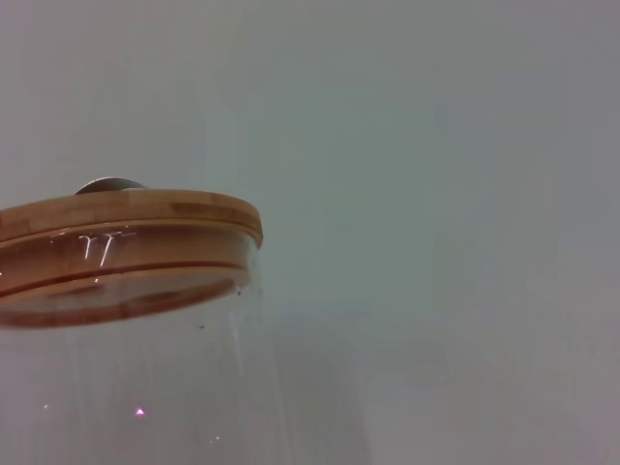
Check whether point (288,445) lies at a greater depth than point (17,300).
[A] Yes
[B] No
A
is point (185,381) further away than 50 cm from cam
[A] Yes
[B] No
B
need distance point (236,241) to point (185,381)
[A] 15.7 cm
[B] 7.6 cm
A
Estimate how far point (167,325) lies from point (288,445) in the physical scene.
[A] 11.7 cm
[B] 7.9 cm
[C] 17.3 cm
A
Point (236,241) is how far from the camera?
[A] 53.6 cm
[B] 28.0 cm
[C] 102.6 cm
B
